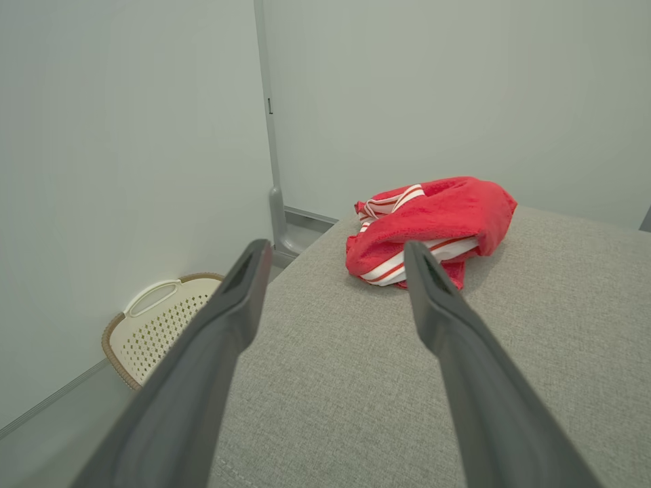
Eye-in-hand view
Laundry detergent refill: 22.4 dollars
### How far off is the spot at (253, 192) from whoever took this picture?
Depth: 79.8 centimetres.

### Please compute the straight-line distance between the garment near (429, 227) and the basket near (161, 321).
roughly 56.4 centimetres

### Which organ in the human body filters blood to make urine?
The kidney

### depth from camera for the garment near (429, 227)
The camera is 29.2 centimetres from the garment near (429, 227).

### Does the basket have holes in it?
Yes, the basket has many small holes.

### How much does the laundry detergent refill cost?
22.4 dollars

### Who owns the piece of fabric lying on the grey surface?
I can't tell from the photo.

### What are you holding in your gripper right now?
Nothing, it's empty.

